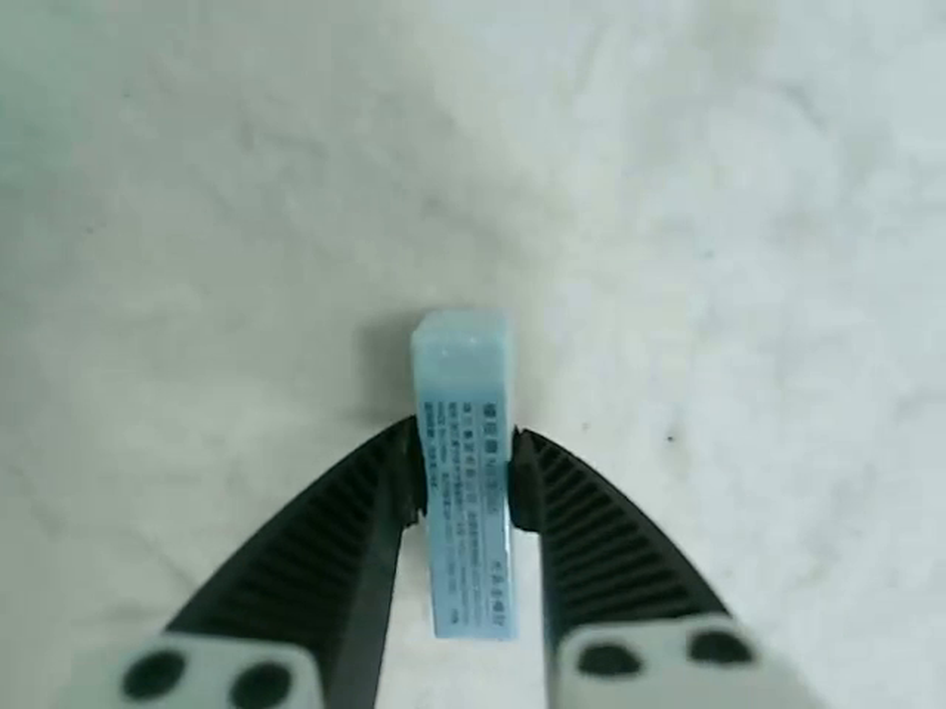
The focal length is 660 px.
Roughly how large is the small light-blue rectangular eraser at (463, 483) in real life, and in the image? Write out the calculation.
True size ≈ 6.4 cm
Endpoints: (459, 309), (467, 636)
Apparent size = √((467 − 459)² + (636 − 309)²) = 327 px
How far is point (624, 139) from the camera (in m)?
0.117
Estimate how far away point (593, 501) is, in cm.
10.5
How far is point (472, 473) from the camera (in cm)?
12.1
